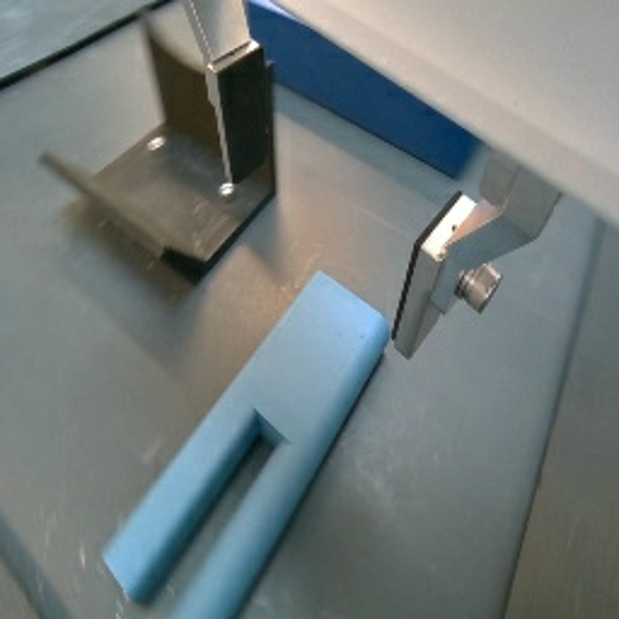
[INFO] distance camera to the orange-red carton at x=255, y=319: not in frame
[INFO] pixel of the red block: no red block in this image
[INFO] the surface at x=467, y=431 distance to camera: 7.8 inches
